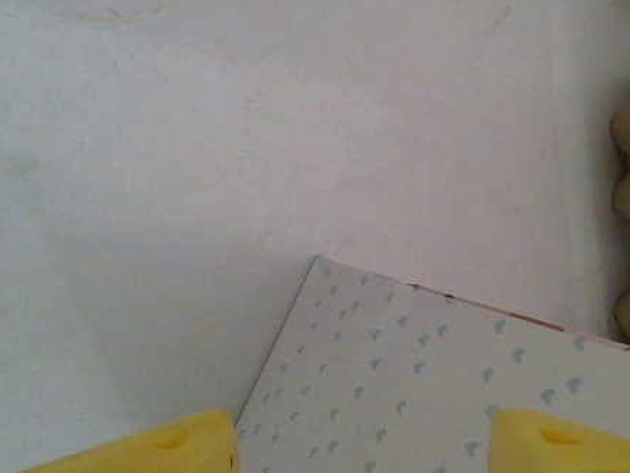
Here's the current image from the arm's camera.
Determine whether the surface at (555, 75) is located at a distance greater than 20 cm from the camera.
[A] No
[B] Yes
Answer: B
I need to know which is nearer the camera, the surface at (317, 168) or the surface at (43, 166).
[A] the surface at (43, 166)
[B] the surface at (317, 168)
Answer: A
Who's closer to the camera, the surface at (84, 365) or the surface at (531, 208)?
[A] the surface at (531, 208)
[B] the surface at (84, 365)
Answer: B
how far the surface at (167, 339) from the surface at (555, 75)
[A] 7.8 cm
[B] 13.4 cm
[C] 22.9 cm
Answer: C
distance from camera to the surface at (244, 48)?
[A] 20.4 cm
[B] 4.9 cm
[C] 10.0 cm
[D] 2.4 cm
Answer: A
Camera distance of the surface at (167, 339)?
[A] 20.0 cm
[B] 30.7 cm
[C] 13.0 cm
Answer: A
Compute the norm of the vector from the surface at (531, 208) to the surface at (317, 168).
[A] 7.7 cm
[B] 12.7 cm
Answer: B
